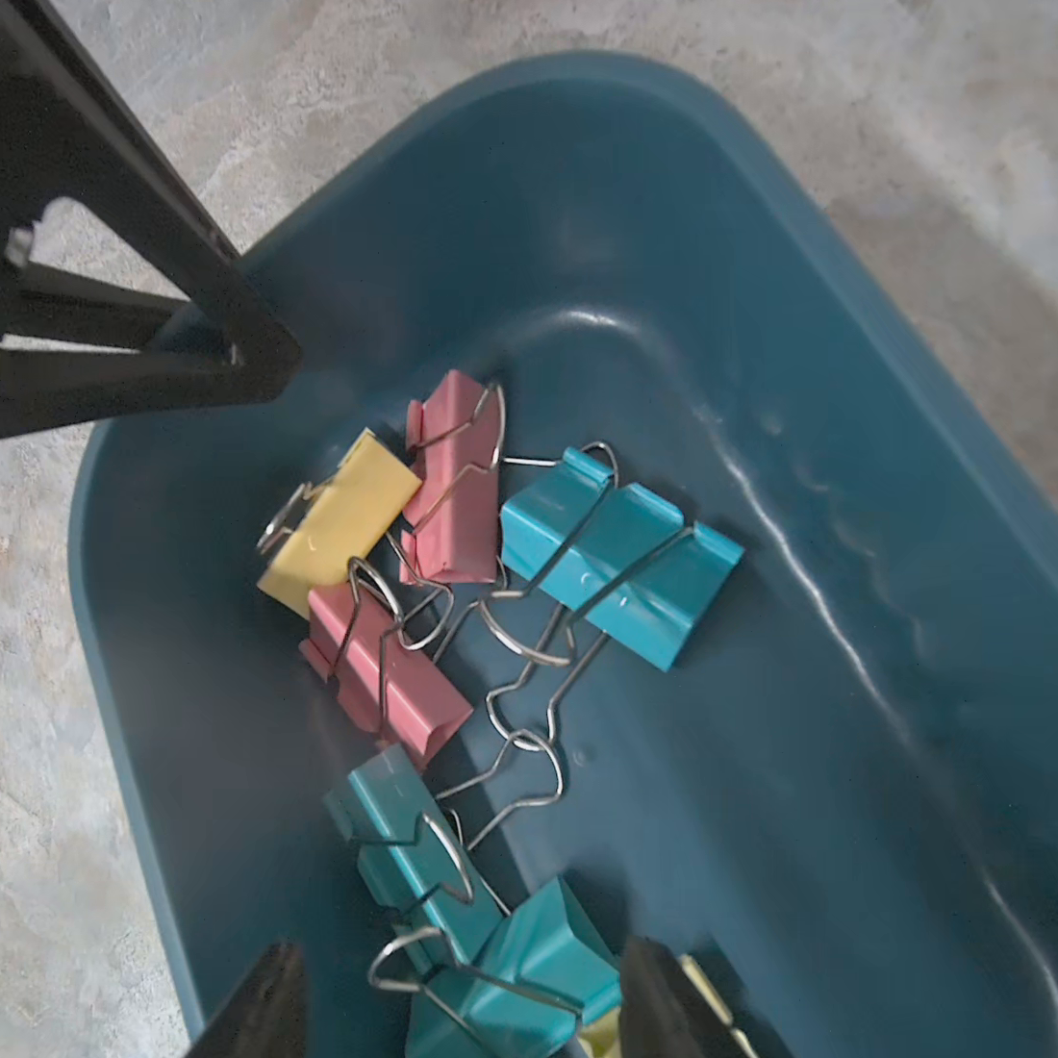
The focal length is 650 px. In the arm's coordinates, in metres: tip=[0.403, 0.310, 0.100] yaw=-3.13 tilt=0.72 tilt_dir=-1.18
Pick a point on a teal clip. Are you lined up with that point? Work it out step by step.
Teal clip: at (506, 995)
Spot straight below the gripper: (553, 876)
Offset right in the image ≈ -0.010 m
Offset up in the image ≈ -0.025 m
Image right, in the arm's axes = (cos(yaw), sin(yaw)) = (cos(-3.13), sin(-3.13)) = (-1.000, -0.012)
Image up, in the arm's axes = (-sin(yaw), cos(yaw)) = (0.012, -1.000)
Move = offset right * image right + offset up * image up = -0.010 * (-1.000, -0.012) + (-0.025) * (0.012, -1.000) = (0.010, 0.025) m
New position = tip + move = (0.403, 0.310) + (0.010, 0.025) = (0.413, 0.335) m
Length of the move = sqrt(0.010^2 + 0.025^2) = 0.027 m
Lined up (within 0.02 m)? 0.027 >= 0.02, so no
